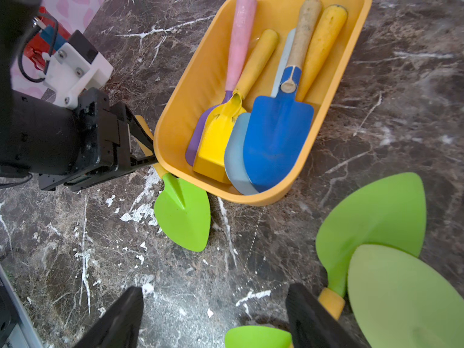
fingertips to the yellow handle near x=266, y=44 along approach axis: 248 mm.
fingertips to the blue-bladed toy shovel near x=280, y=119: 175 mm.
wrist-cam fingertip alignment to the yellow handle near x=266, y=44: 70 mm to the right and 119 mm up.
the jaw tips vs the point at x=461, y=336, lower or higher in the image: Higher.
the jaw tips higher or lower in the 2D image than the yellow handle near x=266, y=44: Lower.
